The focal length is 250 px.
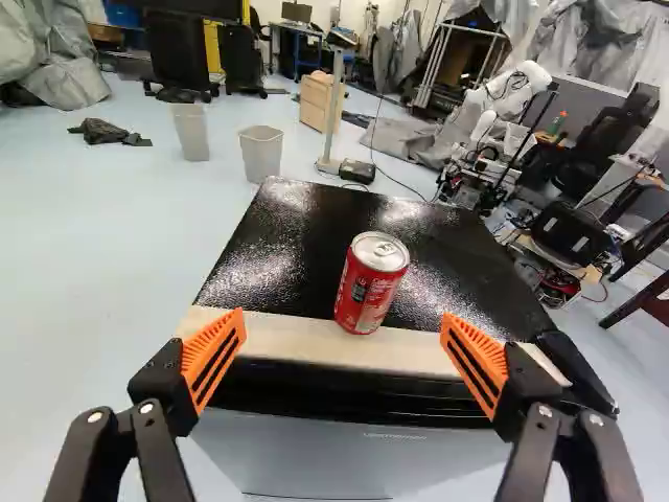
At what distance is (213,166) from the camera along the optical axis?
2.196m

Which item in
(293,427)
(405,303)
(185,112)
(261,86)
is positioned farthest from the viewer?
(261,86)

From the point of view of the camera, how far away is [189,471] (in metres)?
0.741

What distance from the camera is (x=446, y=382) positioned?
265 millimetres

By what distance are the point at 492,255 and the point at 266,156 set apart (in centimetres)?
192.9

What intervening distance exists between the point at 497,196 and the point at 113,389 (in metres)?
2.676

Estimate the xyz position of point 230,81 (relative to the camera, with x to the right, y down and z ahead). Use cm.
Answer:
(-186.5, -294.8, 402.5)

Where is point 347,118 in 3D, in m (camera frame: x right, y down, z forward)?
(0.041, -2.437, 4.239)

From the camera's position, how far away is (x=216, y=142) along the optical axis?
257.0 cm

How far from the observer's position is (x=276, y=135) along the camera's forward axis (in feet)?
6.672

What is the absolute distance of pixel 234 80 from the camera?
4005 mm

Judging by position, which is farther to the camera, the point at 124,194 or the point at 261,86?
the point at 261,86

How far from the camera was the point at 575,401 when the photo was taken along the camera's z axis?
0.887 feet

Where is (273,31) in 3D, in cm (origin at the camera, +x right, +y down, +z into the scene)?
(-166.8, -535.1, 571.2)

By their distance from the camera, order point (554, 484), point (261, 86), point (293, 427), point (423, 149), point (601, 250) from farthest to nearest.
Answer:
point (261, 86), point (423, 149), point (601, 250), point (554, 484), point (293, 427)

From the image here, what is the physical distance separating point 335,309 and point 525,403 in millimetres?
209

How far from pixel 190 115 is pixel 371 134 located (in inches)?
92.31

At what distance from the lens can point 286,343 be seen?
0.865 ft

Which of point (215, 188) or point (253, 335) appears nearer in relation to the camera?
point (253, 335)

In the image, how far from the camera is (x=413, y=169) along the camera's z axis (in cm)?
297.2

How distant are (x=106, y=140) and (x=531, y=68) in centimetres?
334.7

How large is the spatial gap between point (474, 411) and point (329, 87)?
3.382 metres
